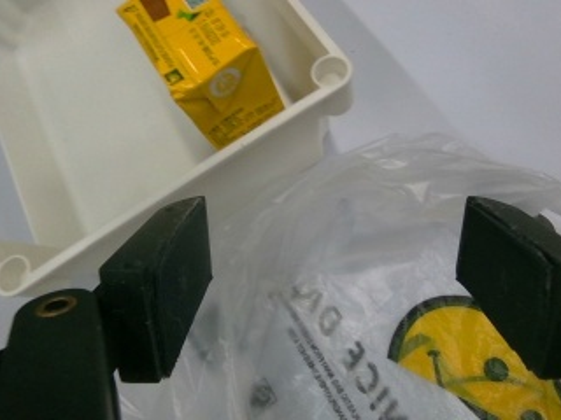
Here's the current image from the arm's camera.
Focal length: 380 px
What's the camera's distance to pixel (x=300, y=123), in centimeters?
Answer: It's 18.5 cm away.
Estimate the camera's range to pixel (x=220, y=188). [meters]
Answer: About 0.198 m.
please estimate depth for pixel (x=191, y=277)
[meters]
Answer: I'd estimate 0.088 m.
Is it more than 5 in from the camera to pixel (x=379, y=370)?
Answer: Yes.
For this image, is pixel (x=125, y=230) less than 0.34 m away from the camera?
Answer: Yes.
